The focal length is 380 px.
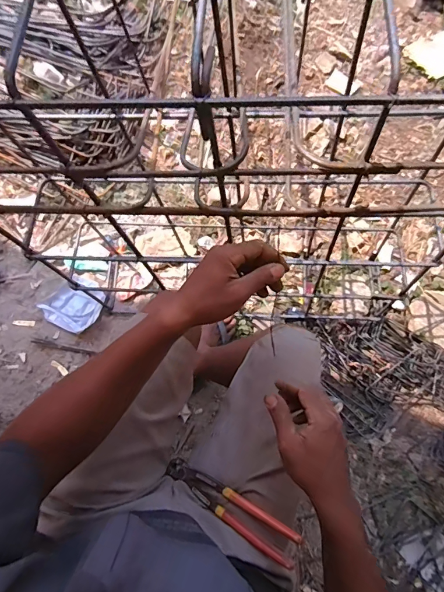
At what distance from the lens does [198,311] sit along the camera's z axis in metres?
0.424

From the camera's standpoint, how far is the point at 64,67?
134.2cm

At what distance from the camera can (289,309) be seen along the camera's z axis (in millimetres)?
1094

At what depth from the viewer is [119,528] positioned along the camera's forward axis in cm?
39.9

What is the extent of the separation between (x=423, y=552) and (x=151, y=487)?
0.723 metres

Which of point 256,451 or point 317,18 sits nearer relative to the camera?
point 256,451

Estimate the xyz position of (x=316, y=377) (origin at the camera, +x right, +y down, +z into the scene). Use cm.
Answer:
(14.8, 12.8, 60.0)

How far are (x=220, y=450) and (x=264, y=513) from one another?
10.7 centimetres

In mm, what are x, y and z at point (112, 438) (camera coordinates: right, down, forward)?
(-150, 195, 523)

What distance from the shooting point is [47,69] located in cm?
127.1

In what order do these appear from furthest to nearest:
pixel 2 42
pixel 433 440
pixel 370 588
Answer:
pixel 2 42 → pixel 433 440 → pixel 370 588

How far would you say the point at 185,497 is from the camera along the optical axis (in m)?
0.551

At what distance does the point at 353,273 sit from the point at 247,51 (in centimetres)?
90.8

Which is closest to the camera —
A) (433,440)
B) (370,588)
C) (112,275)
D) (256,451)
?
(370,588)

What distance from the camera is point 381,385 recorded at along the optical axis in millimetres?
1002

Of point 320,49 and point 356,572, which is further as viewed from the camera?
point 320,49

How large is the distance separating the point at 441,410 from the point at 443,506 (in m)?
0.230

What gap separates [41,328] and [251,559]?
81.8cm

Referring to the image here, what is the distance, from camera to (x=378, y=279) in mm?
1087

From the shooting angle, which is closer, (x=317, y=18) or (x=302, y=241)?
(x=302, y=241)

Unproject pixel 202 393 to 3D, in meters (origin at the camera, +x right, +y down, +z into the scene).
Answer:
(-0.052, 0.261, 1.017)

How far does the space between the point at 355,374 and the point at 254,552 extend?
607 millimetres

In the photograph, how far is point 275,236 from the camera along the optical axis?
1.171m
